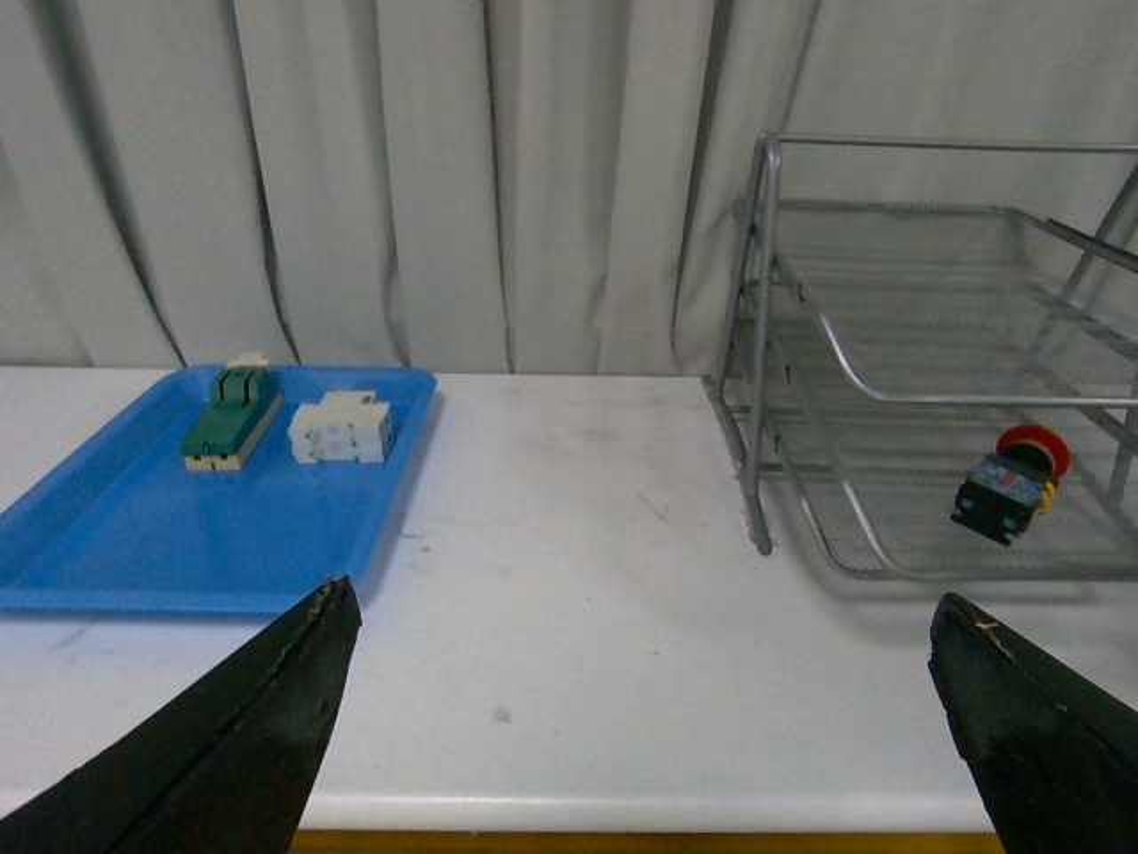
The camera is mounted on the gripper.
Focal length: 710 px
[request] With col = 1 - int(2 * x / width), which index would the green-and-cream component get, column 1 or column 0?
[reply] Column 1
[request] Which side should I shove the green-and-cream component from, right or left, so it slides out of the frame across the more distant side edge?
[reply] Left
